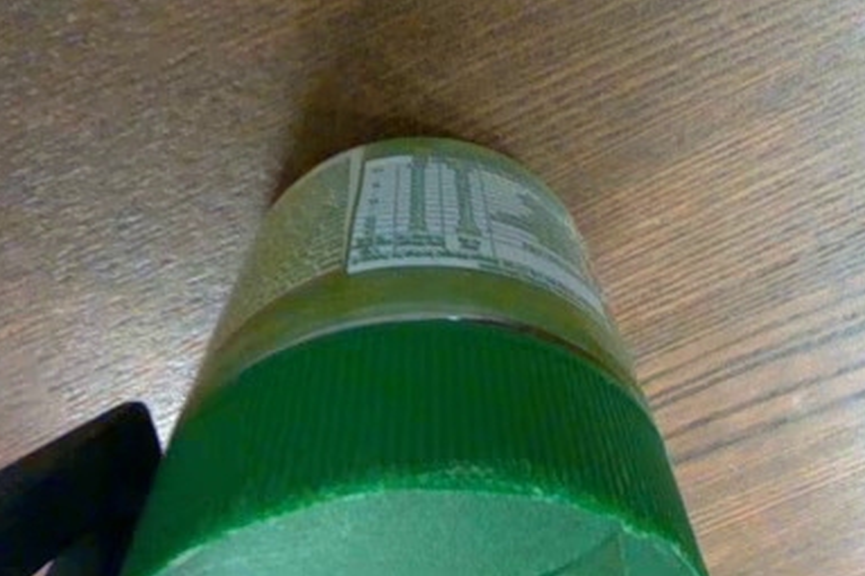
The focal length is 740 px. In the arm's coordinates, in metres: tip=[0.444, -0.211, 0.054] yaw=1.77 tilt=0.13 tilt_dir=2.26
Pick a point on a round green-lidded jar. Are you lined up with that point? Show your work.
Round green-lidded jar: at (416, 446)
Where the gripper would land: (493, 232)
Error right in the image ≈ -0.012 m
Error up in the image ≈ 0.020 m (measured in the arm's xy plane; from this camera angle, the point appears below the landing spot)
Image right, in the arm's axes = (cos(yaw), sin(yaw)) = (cos(1.77), sin(1.77)) = (-0.198, 0.980)
Image up, in the arm's axes = (-sin(yaw), cos(yaw)) = (-0.980, -0.198)
Move = error right × image right + error up × image up = -0.012 × (-0.198, 0.980) + 0.020 × (-0.980, -0.198) = (-0.017, -0.016) m
Goal = tip + move = (0.444, -0.211) + (-0.017, -0.016) = (0.427, -0.227) m
Length of the move = √((-0.017)² + (-0.016)²) = 0.023 m
Lined up (within 0.02 m)? 0.023 ≥ 0.02, so no
